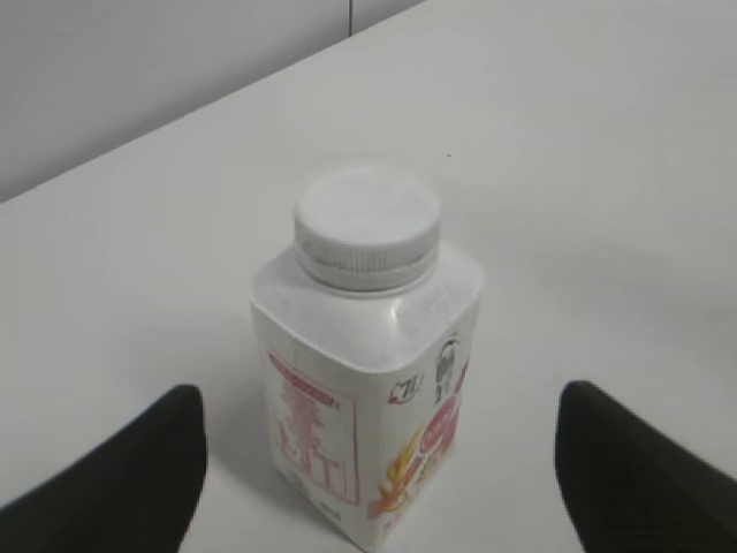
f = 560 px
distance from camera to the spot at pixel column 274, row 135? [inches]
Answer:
15.1 in
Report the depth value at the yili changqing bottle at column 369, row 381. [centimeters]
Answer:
14.9 cm
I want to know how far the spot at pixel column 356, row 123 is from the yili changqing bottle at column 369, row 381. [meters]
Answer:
0.277 m
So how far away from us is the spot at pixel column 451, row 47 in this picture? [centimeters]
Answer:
49.9 cm
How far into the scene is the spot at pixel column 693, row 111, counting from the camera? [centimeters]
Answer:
43.3 cm
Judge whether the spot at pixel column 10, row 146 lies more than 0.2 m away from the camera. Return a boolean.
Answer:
true
